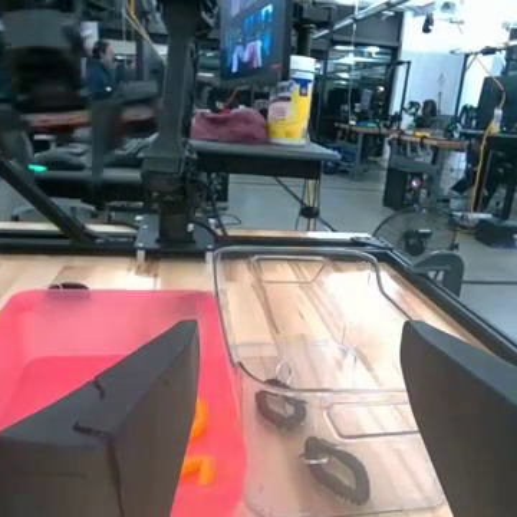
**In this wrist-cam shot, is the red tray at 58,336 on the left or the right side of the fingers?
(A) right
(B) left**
(B)

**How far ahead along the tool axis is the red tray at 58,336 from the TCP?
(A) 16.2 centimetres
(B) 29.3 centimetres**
(B)

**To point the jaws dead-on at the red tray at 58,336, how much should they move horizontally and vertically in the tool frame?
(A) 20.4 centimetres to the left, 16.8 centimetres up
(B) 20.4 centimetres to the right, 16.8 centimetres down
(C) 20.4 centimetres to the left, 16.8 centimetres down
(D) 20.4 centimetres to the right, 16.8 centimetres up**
(C)

